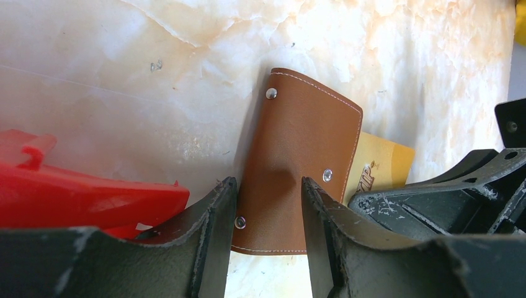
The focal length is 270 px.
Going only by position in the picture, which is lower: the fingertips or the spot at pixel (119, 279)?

In the picture, the spot at pixel (119, 279) appears lower than the fingertips.

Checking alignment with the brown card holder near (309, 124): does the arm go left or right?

Hmm, right.

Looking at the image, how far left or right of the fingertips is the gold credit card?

8.2 cm right to line up with the gold credit card.

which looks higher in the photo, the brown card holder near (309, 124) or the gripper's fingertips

In the photo, the brown card holder near (309, 124) appears higher than the gripper's fingertips.

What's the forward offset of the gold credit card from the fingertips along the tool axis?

I'd say 3.4 cm.

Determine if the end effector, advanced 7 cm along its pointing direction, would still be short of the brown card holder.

No.

